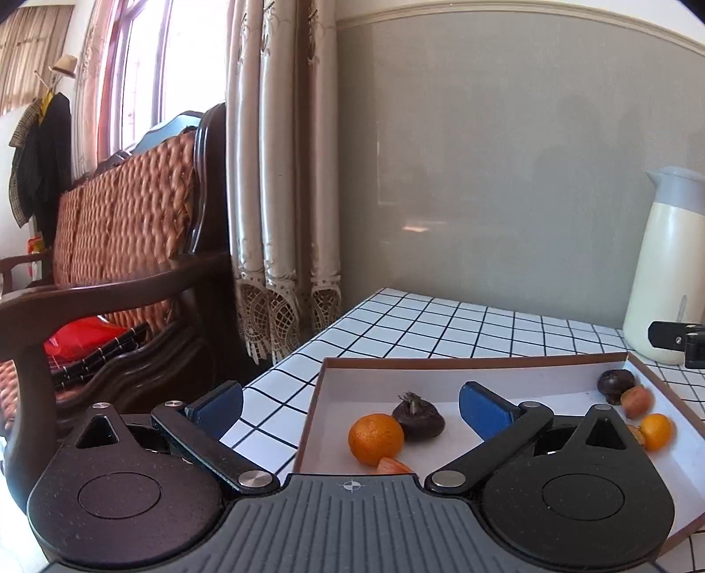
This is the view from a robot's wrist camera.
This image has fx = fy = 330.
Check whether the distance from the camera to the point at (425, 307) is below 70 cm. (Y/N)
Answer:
Y.
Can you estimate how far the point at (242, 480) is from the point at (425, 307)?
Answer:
Roughly 48.4 cm.
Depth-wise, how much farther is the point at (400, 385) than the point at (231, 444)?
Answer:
Roughly 4.6 cm.
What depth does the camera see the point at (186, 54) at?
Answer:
Roughly 90.8 cm.
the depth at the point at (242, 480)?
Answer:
Roughly 5.9 cm.
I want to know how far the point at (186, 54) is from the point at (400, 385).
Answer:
Roughly 142.8 cm.
